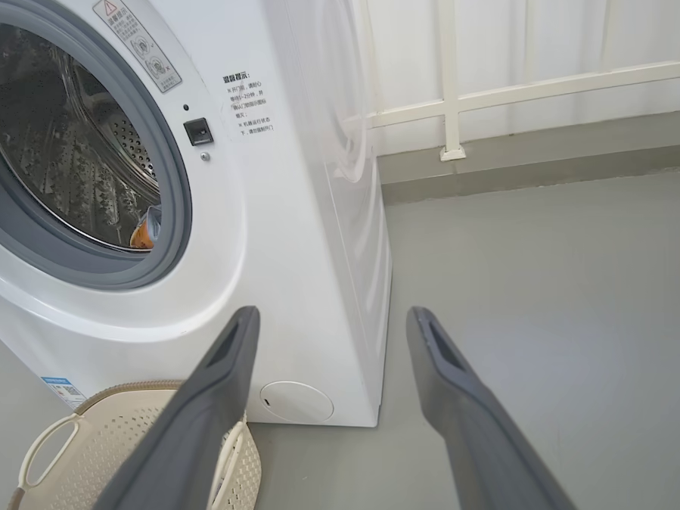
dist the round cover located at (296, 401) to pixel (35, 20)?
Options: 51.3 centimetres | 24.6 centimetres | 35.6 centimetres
51.3 centimetres
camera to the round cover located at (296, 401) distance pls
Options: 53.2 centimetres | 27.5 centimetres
53.2 centimetres
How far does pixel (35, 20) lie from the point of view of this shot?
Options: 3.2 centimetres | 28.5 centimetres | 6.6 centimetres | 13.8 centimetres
28.5 centimetres
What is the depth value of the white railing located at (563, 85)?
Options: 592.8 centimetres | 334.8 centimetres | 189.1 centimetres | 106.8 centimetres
106.8 centimetres
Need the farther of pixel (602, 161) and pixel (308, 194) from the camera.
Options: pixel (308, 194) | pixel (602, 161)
pixel (602, 161)
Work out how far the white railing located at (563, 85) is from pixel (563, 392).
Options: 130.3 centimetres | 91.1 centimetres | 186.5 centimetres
91.1 centimetres
